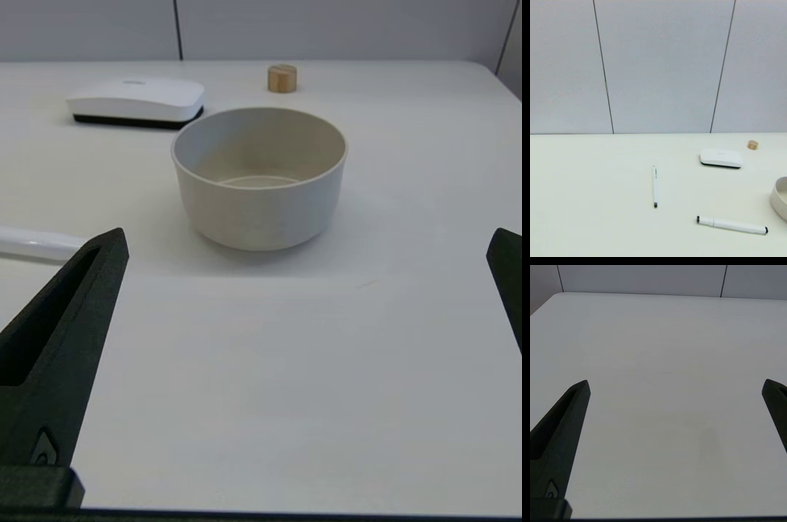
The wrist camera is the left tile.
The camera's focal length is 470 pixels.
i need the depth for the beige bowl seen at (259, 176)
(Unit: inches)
about 13.5 inches

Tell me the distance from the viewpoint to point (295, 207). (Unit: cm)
about 25.0 centimeters

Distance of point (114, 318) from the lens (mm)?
about 238 millimeters

